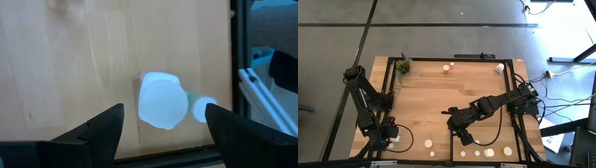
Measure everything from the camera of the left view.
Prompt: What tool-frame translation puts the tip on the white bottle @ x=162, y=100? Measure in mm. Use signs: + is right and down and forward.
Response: [-1, -3, +12]

